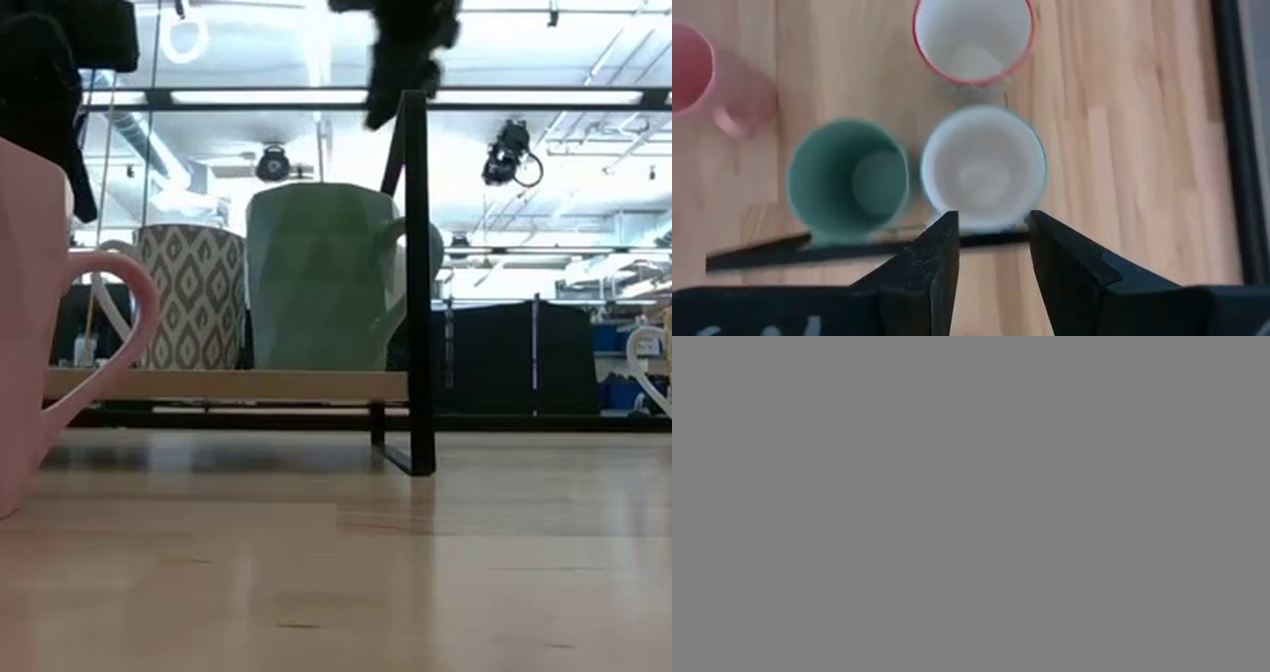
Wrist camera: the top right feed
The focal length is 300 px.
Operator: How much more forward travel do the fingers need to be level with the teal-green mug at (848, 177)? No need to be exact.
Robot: roughly 177 millimetres
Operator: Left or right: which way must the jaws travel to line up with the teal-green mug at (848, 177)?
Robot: left
